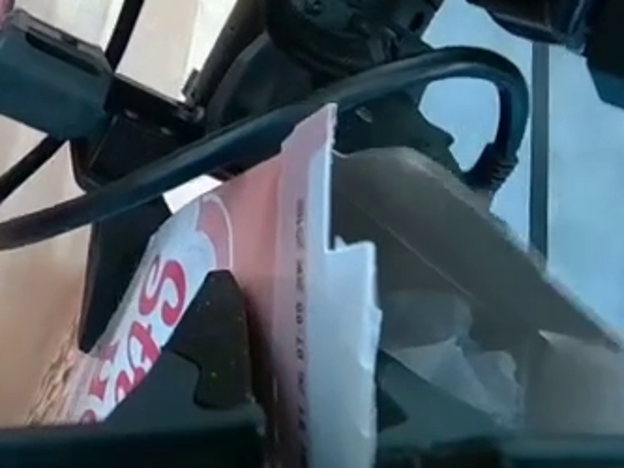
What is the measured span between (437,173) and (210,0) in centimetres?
32.8

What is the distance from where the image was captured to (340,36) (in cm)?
16.9

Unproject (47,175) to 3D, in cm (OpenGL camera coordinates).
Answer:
(-15.5, 3.5, -33.7)

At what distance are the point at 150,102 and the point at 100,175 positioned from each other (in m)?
0.025

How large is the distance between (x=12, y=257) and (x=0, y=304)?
0.027 meters

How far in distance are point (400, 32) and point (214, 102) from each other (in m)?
0.056

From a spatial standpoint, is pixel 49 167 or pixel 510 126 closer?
pixel 510 126

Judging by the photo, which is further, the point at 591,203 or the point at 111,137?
the point at 591,203

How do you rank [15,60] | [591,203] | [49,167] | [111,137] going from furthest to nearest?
1. [591,203]
2. [49,167]
3. [111,137]
4. [15,60]

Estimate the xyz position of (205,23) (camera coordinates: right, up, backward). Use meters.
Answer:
(-0.074, 0.146, -0.409)

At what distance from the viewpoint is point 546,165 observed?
1.979 meters

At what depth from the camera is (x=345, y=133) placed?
0.515 ft

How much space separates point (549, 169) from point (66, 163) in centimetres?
185.9

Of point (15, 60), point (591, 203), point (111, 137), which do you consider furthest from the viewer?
point (591, 203)

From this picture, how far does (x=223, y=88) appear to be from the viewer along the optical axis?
0.585 feet

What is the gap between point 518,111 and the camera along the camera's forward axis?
0.167 metres

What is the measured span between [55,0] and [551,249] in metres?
1.803

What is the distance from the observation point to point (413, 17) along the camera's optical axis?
174 millimetres

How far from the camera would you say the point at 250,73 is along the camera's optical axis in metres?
0.173

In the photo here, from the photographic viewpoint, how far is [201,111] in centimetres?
18.1

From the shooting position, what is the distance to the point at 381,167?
0.139 m

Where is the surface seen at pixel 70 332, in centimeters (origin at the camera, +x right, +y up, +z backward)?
(-13.8, -5.7, -33.1)

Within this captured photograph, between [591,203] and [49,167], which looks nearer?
[49,167]
